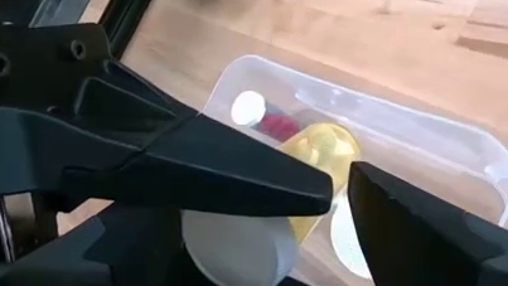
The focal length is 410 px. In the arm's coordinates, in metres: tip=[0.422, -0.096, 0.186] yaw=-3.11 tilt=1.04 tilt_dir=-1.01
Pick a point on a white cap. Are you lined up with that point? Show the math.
White cap: pixel (242, 247)
Going straight down, the gripper lands at: (274, 177)
Error right in the picture: about 0.000 m
Error up in the picture: about -0.020 m
Picture right, in the arm's axes = (cos(yaw), sin(yaw)) = (cos(-3.11), sin(-3.11)) = (-1.000, -0.032)
Picture up, in the arm's axes = (-sin(yaw), cos(yaw)) = (0.032, -1.000)
Move = error right * picture right + error up * picture up = 0.000 * (-1.000, -0.032) + (-0.020) * (0.032, -1.000) = (-0.001, 0.020) m
Target = tip + move = (0.422, -0.096) + (-0.001, 0.020) = (0.421, -0.076) m
Length of the move = sqrt((-0.001)^2 + 0.020^2) = 0.02002 m
Lined up (within 0.02 m)? 0.02002 >= 0.02, so no
